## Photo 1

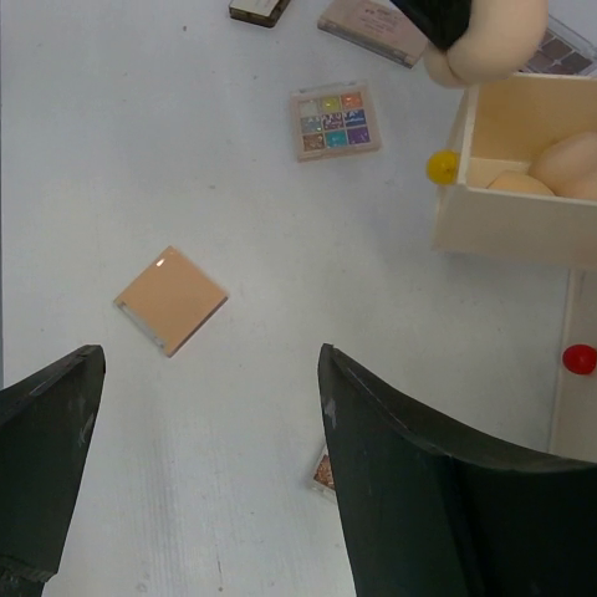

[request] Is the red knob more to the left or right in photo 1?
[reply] right
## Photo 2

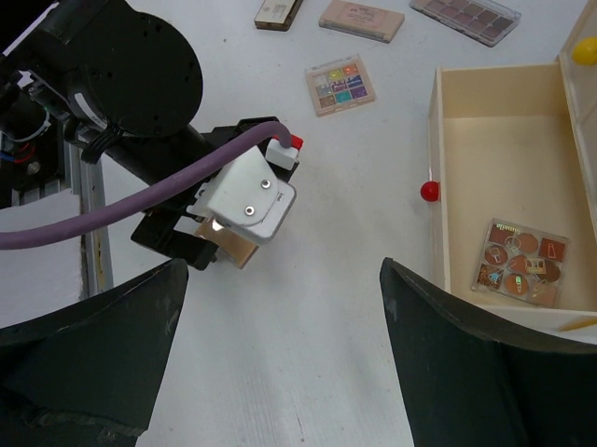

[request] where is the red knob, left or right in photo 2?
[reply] right
